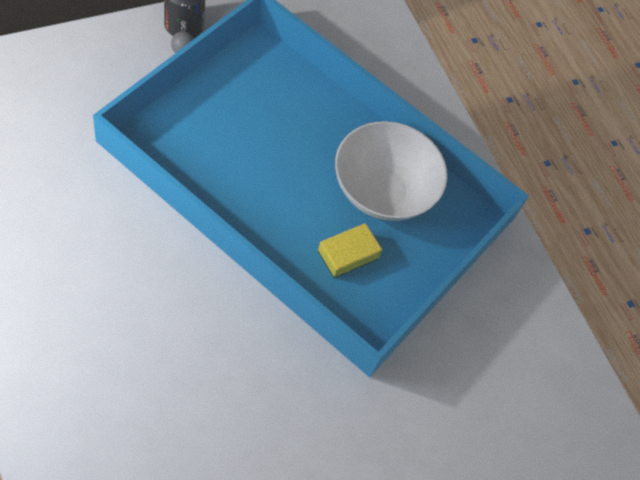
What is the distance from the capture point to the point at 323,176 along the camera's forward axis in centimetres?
161.8

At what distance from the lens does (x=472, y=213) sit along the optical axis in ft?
5.33

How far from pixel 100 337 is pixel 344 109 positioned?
23.30 inches

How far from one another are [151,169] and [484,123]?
4.109ft

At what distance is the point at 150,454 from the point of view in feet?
4.45

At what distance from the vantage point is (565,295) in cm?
157.8

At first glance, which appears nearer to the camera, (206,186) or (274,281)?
(274,281)

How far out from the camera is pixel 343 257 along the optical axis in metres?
1.51

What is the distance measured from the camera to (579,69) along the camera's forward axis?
2665mm

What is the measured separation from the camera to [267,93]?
168.4cm

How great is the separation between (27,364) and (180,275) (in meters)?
0.26

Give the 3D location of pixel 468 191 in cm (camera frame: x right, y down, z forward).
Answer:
(25.6, -8.4, 164.6)

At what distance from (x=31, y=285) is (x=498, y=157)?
139.6 cm

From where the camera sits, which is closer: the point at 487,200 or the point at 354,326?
the point at 354,326

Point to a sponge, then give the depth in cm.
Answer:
(349, 250), 151.8 cm

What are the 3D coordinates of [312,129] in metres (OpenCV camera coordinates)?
(-0.013, -0.192, 1.661)

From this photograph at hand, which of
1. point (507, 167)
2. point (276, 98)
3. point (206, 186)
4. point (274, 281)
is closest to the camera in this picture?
point (274, 281)

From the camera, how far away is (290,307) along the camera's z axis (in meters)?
1.49
